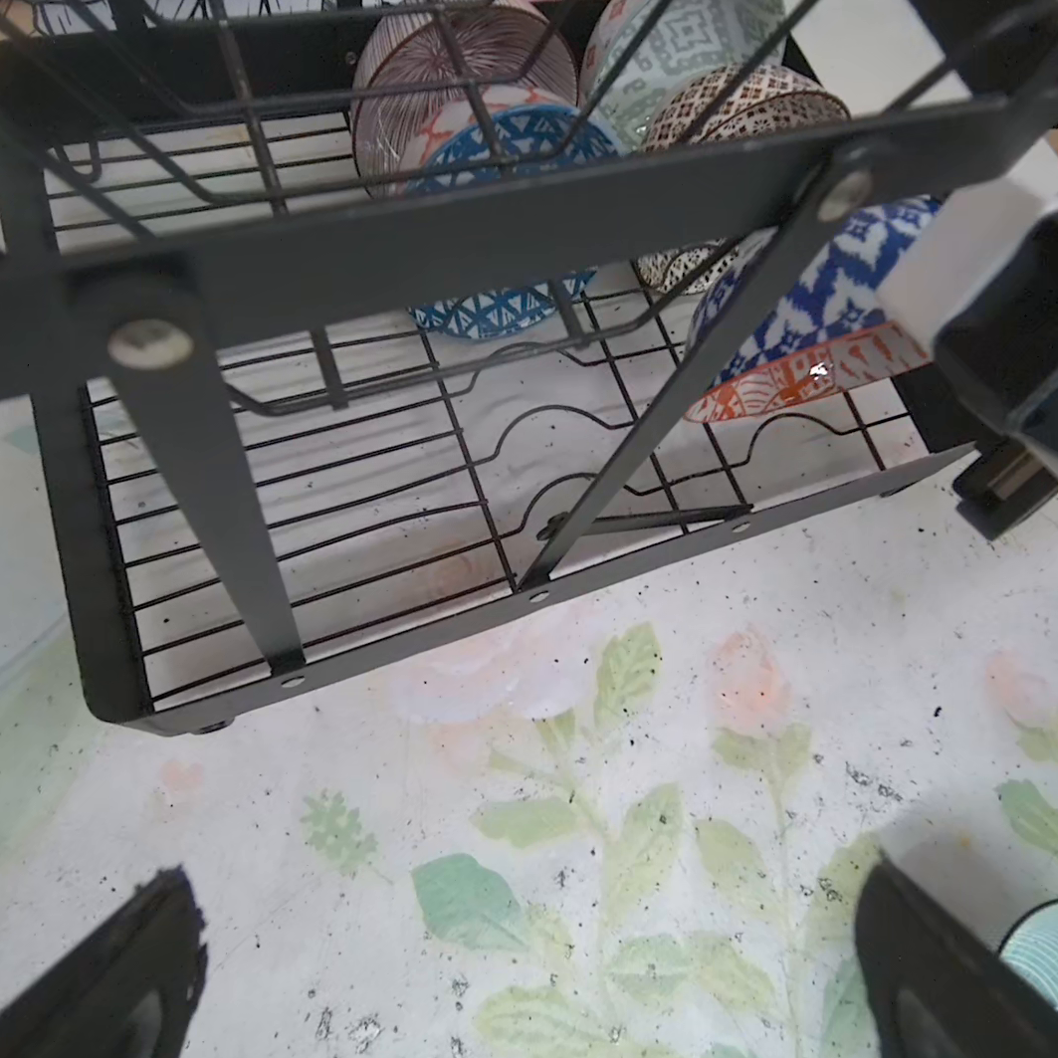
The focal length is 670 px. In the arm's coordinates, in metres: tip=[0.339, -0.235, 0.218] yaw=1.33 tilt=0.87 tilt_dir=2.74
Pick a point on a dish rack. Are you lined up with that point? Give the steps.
Dish rack: at (326, 495)
Where the gripper would land if it went straight down: (435, 855)
Error right in the image ≈ -0.058 m
Error up in the image ≈ 0.146 m
Image right, in the arm's axes = (cos(yaw), sin(yaw)) = (cos(1.33), sin(1.33)) = (0.238, 0.971)
Image up, in the arm's axes = (-sin(yaw), cos(yaw)) = (-0.971, 0.238)
Move = error right × image right + error up × image up = -0.058 × (0.238, 0.971) + 0.146 × (-0.971, 0.238) = (-0.156, -0.022) m
Goal = tip + move = (0.339, -0.235) + (-0.156, -0.022) = (0.183, -0.257) m
Distance to move = √((-0.156)² + (-0.022)²) = 0.158 m
Lined up (within 0.02 m)? 0.158 ≥ 0.02, so no
